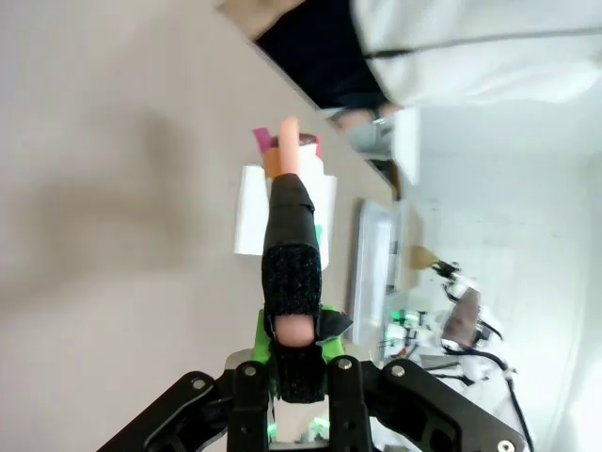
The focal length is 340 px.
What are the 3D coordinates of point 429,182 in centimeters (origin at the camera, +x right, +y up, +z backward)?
(144.4, 72.2, -381.2)

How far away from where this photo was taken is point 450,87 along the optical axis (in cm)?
63.7

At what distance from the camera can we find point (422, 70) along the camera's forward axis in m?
0.601

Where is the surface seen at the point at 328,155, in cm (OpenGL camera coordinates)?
(3.9, 16.2, -61.7)

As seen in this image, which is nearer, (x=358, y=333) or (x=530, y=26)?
(x=530, y=26)

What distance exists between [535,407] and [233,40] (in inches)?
170.84

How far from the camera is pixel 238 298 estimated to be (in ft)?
1.303

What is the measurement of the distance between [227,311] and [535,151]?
3.804 meters

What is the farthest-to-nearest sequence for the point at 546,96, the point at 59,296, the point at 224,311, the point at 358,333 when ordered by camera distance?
the point at 358,333 > the point at 546,96 > the point at 224,311 > the point at 59,296

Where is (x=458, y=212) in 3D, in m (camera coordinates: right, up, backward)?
(1.734, 0.353, -3.635)

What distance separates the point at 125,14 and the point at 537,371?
13.893 feet

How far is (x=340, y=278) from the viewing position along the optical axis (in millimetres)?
721

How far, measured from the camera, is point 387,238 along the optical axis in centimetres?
104.1

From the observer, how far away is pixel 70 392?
0.648 ft

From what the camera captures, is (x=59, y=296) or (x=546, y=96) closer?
(x=59, y=296)

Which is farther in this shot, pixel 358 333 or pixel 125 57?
pixel 358 333

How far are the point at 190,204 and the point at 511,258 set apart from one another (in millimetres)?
3815

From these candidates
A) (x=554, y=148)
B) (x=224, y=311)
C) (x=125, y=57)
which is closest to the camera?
(x=125, y=57)

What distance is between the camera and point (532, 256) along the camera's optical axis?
316.9 centimetres

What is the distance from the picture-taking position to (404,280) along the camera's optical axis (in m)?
2.390

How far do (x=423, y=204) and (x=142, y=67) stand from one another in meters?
3.944

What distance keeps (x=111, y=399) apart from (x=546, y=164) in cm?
413.1

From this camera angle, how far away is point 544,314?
304.5 cm
